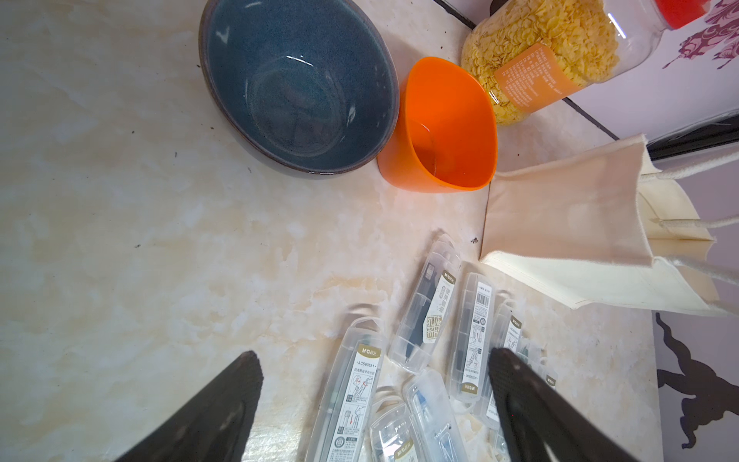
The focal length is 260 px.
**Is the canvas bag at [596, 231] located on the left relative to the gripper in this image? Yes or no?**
No.

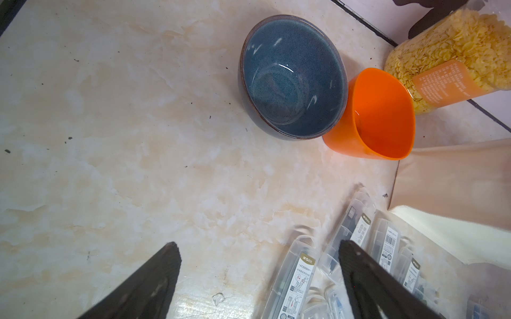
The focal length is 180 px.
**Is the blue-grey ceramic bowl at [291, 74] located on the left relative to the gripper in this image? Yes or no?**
No.

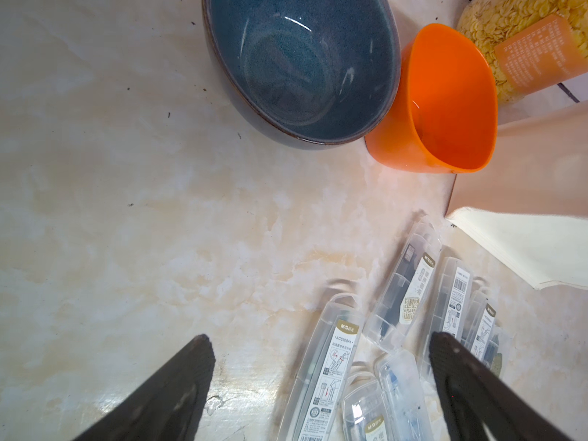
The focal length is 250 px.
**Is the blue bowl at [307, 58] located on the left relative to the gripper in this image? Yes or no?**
Yes.

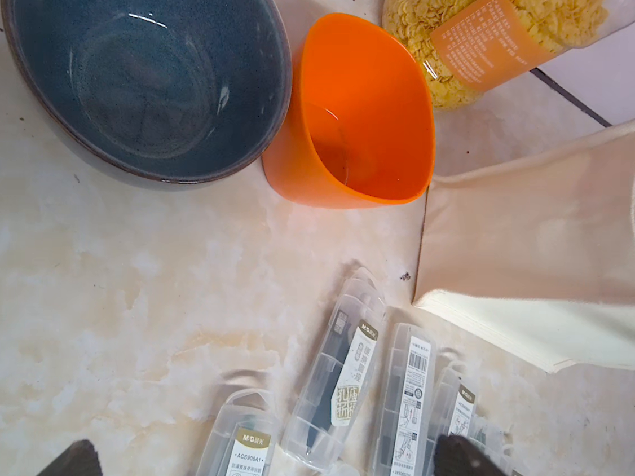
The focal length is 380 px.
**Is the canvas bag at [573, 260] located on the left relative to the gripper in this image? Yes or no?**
No.

